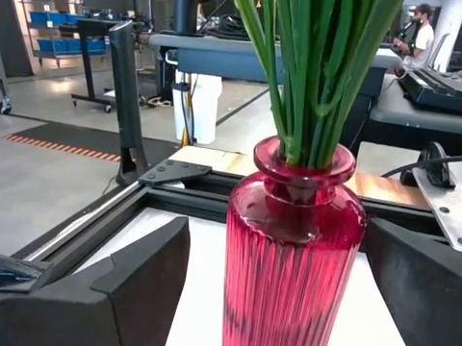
offset fingertips→the red vase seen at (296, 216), gripper frame, all three axes
Right 0.6 centimetres, then up 0.6 centimetres, then back 0.1 centimetres.
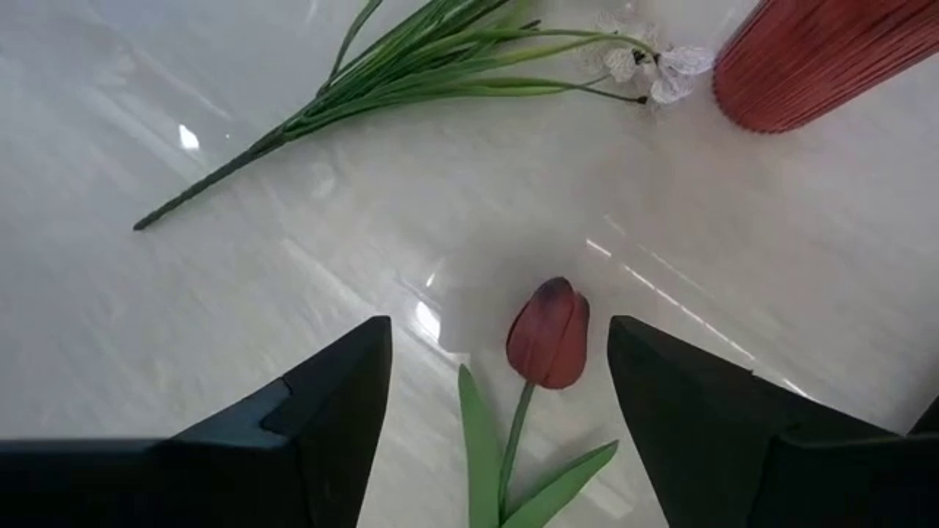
offset fingertips→the dark maroon tulip, gripper frame, all three axes
A. left 2.2 centimetres, then down 4.8 centimetres, then forward 8.0 centimetres
B. right 2.2 centimetres, then down 4.8 centimetres, then forward 8.0 centimetres
C. right 2.2 centimetres, then up 4.8 centimetres, then forward 8.0 centimetres
D. left 2.2 centimetres, then up 4.8 centimetres, then forward 8.0 centimetres
B. right 2.2 centimetres, then down 4.8 centimetres, then forward 8.0 centimetres
